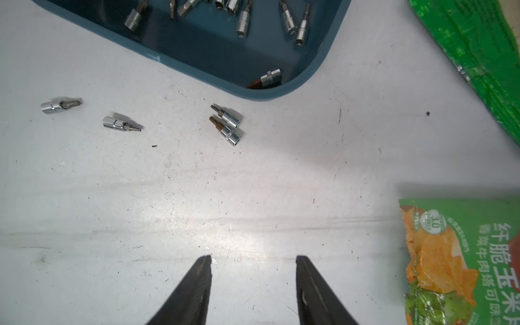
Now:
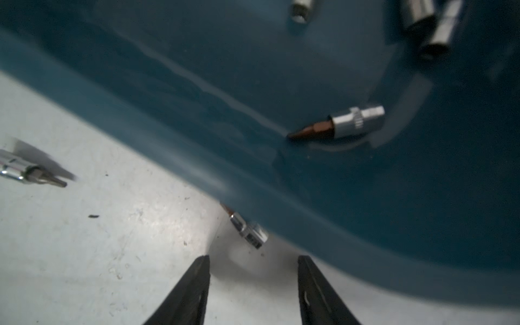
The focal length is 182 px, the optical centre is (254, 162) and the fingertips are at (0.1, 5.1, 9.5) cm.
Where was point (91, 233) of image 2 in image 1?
[153, 155]
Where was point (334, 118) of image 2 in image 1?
[261, 77]
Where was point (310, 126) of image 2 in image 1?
[252, 82]
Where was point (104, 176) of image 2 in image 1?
[158, 124]
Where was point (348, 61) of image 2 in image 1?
[267, 52]
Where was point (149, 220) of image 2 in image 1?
[182, 143]
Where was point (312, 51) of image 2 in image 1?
[250, 49]
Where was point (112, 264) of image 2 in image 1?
[165, 170]
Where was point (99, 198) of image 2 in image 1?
[156, 136]
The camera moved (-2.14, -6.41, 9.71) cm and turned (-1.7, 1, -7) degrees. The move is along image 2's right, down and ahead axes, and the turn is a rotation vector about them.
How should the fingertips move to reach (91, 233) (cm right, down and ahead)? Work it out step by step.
Match in image 1: (153, 155)
Lens distortion: small
Without the rotation = (153, 155) rotated by (1.7, -1, 7) degrees = (151, 137)
Parallax in y = 137 - 233 = -96 px
Pixels from centre = 137 - 162 = -25 px
Depth = (focal length · move down - pixels from centre · move ahead) / parallax = (182 · (-6.41) - (-25) · 9.71) / (-96) = (-1166.62 - (-242.75)) / (-96) = -923.87 / (-96) = 9.6 cm
Right of the camera ≈ -8.6 cm
Down from the camera ≈ 3.5 cm
Offset = (right, down, depth) - fingertips = (-8.6, 3.5, 9.6) - (0.1, 5.1, 9.5) = (-8.7, -1.6, 0.1) cm
Would the fingertips close on that exact spot? no
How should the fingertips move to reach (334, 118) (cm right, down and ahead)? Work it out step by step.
Match in image 1: (261, 77)
Lens distortion: small
Without the rotation = (261, 77) rotated by (1.7, -1, 7) degrees = (269, 72)
Parallax in x = 269 - 334 = -65 px
Pixels from centre = 269 - 254 = 15 px
Depth = (focal length · move right - pixels from centre · move ahead) / parallax = (182 · (-2.14) - 15 · 9.71) / (-65) = (-389.48 - 145.65) / (-65) = -535.13 / (-65) = 8.2 cm
Right of the camera ≈ 3.6 cm
Down from the camera ≈ -1.8 cm
Offset = (right, down, depth) - fingertips = (3.6, -1.8, 8.2) - (0.1, 5.1, 9.5) = (3.5, -6.9, -1.3) cm
Would the fingertips close on that exact spot? no
